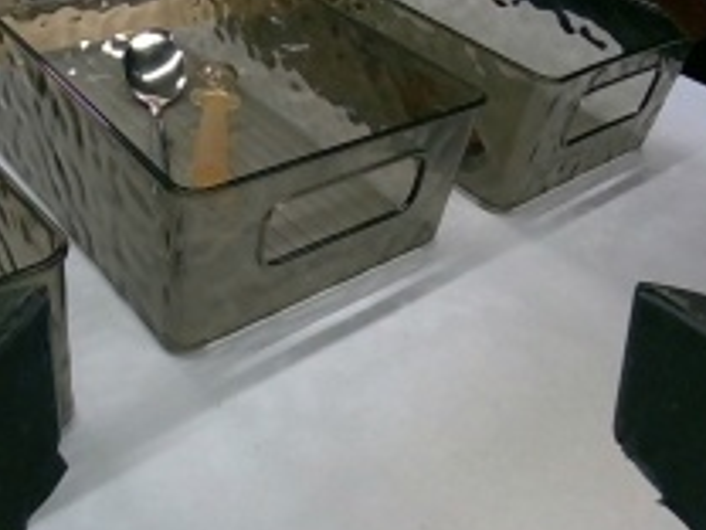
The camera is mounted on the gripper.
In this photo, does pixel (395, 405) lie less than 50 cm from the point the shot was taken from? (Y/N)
Y
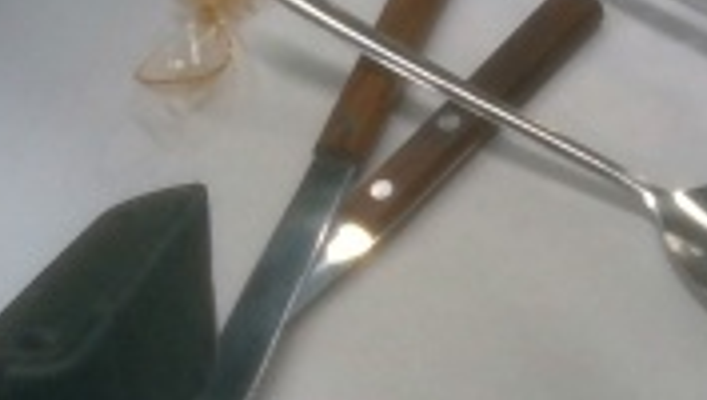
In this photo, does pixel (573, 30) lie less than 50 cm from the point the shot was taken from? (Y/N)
Y
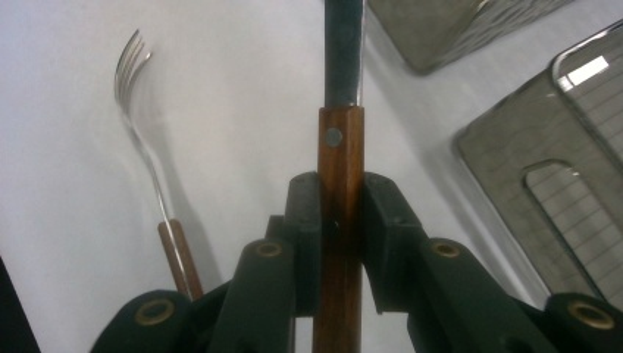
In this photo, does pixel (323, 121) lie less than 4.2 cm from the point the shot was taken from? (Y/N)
N
